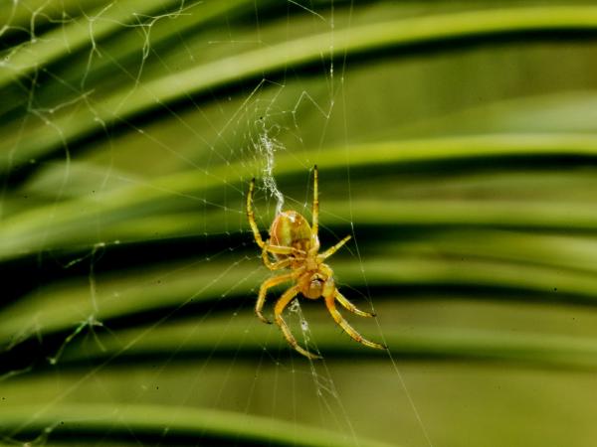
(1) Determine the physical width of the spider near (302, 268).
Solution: 0.7 cm
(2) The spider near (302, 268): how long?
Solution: 1.4 cm
